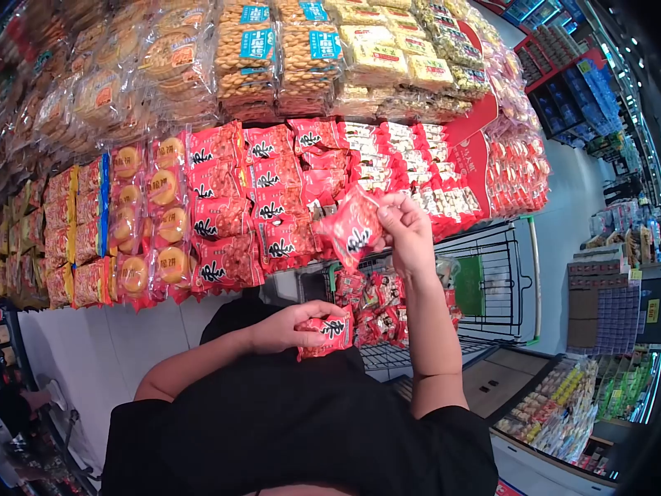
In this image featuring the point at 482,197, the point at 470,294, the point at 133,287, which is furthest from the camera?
the point at 470,294

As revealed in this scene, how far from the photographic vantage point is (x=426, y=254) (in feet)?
1.055

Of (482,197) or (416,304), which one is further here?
(482,197)

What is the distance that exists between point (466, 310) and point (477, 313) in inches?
2.17

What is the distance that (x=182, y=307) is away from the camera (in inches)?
48.85

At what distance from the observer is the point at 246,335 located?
0.329 m

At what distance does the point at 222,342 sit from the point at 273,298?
1.089m

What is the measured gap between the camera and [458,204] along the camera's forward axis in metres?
0.515

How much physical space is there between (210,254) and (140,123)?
9.49 inches

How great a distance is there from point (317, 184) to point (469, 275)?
864mm

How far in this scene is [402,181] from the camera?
0.498 metres

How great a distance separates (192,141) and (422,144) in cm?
48.9

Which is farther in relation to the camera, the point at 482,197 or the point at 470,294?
the point at 470,294

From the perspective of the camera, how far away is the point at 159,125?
1.040 feet

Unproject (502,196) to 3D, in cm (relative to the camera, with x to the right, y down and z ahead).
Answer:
(48.0, -14.0, 57.6)

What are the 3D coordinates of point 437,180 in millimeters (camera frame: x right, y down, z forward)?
(241, -151, 521)

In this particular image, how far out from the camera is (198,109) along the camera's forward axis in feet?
1.001

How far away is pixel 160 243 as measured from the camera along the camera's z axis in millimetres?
339

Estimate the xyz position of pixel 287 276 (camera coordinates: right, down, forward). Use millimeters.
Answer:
(-248, 166, 1455)

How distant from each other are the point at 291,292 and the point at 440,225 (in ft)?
3.525

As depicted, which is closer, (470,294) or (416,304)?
(416,304)

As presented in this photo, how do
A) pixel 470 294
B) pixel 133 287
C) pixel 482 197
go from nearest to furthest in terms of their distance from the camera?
pixel 133 287
pixel 482 197
pixel 470 294

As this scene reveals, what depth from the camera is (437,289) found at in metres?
0.332
